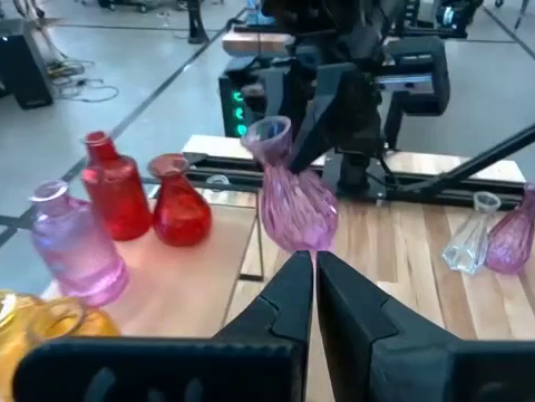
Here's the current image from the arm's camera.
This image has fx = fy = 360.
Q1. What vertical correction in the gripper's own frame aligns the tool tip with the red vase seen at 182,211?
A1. The gripper should go 91 millimeters down.

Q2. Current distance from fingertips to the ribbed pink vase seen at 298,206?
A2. Approximately 153 millimeters.

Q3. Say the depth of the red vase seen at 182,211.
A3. Approximately 405 millimeters.

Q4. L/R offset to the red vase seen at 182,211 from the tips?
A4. Left: 125 millimeters.

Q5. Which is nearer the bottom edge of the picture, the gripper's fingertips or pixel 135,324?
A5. Pixel 135,324 is nearer the bottom of the picture than the gripper's fingertips.

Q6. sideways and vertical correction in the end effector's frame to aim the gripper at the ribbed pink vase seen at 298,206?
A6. Left: 1 millimeter, down: 35 millimeters.

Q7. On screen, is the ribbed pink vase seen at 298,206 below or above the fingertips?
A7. The ribbed pink vase seen at 298,206 appears above the fingertips in the photo.

